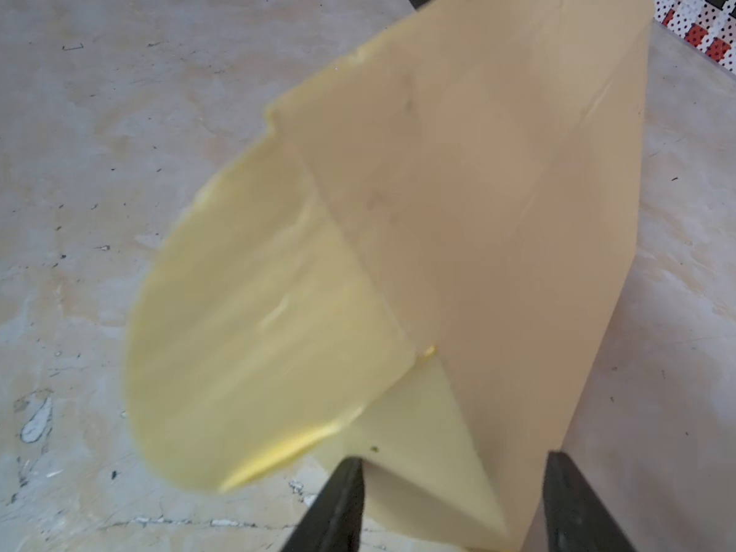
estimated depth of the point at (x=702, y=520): 16 centimetres
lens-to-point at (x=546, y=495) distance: 8 centimetres
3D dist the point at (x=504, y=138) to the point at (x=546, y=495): 7 centimetres
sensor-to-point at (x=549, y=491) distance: 8 centimetres
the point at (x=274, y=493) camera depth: 18 centimetres
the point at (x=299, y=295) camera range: 7 centimetres
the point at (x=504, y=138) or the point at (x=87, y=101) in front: the point at (x=504, y=138)
